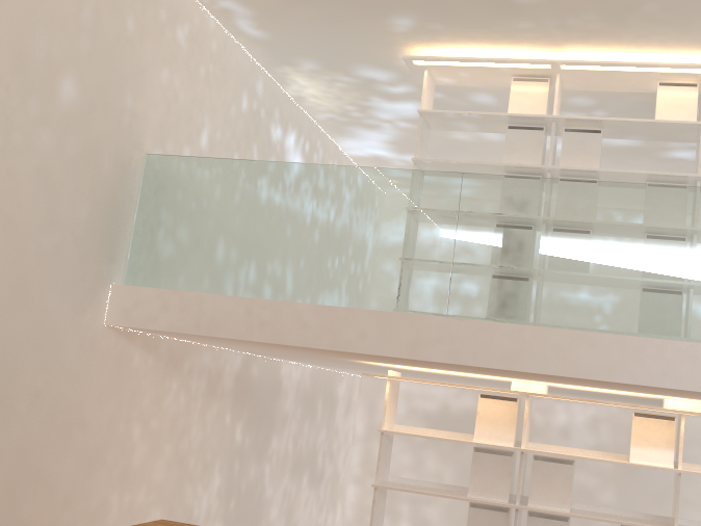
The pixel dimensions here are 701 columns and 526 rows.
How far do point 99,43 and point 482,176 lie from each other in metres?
2.07

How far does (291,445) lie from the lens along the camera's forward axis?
8.13 metres

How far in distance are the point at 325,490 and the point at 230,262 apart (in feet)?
15.6

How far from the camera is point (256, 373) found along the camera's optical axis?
7.19m

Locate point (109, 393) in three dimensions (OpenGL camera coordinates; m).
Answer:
(-1.32, -0.72, -5.14)

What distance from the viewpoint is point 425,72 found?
6.09 metres

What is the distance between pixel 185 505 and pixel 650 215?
142 inches

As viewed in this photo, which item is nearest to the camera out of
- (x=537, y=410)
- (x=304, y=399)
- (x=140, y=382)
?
(x=140, y=382)

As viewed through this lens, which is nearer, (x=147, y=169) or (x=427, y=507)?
(x=147, y=169)

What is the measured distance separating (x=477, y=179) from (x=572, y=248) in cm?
60

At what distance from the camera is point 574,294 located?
177 inches

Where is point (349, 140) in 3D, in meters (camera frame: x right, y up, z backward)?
(0.00, 1.12, -8.43)

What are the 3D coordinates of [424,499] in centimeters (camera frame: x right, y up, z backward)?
(78, -247, -969)

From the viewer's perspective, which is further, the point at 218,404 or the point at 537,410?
the point at 537,410

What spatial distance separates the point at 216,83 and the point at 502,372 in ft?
9.03

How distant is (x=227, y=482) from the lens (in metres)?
6.83

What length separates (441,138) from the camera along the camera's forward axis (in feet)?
26.1

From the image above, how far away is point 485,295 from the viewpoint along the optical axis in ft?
15.1

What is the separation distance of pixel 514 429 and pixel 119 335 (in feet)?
7.84

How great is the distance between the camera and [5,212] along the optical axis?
416cm

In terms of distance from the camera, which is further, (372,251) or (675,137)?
(675,137)

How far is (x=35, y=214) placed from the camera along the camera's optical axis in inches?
172

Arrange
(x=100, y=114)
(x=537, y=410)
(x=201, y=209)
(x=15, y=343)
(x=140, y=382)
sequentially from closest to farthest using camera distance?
1. (x=15, y=343)
2. (x=100, y=114)
3. (x=201, y=209)
4. (x=140, y=382)
5. (x=537, y=410)
